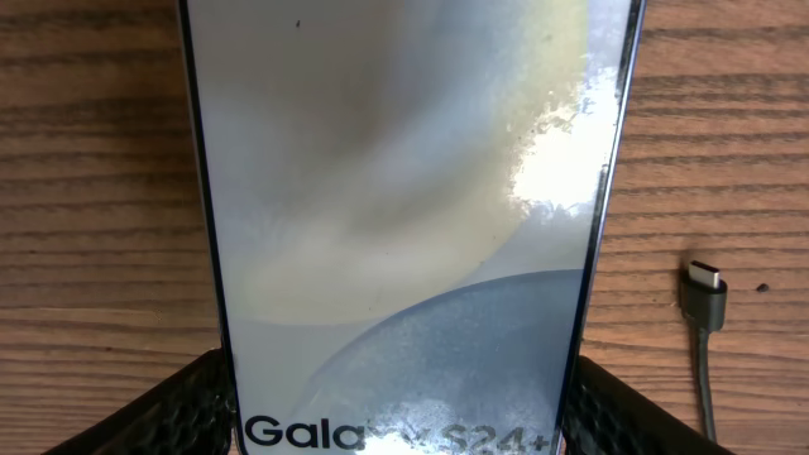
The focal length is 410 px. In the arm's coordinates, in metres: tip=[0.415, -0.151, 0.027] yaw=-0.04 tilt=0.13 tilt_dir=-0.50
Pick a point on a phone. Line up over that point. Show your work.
Phone: at (408, 120)
Where the gripper would land: (401, 373)
Offset right in the image ≈ 0.001 m
Offset up in the image ≈ 0.059 m
Image right, in the arm's axes = (cos(yaw), sin(yaw)) = (cos(-0.04), sin(-0.04)) = (0.999, -0.040)
Image up, in the arm's axes = (-sin(yaw), cos(yaw)) = (0.040, 0.999)
Move = offset right * image right + offset up * image up = 0.001 * (0.999, -0.040) + 0.059 * (0.040, 0.999) = (0.003, 0.059) m
Goal = tip + move = (0.415, -0.151) + (0.003, 0.059) = (0.418, -0.092) m
Distance to move = sqrt(0.003^2 + 0.059^2) = 0.059 m
Lined up before moving (within 0.02 m)? 0.059 >= 0.02, so no
